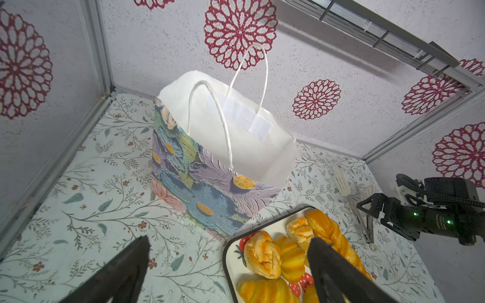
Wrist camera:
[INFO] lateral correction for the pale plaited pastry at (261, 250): right
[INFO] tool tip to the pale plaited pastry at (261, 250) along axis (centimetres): 18
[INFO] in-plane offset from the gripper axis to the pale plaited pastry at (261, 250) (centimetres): 8 right, 27 down
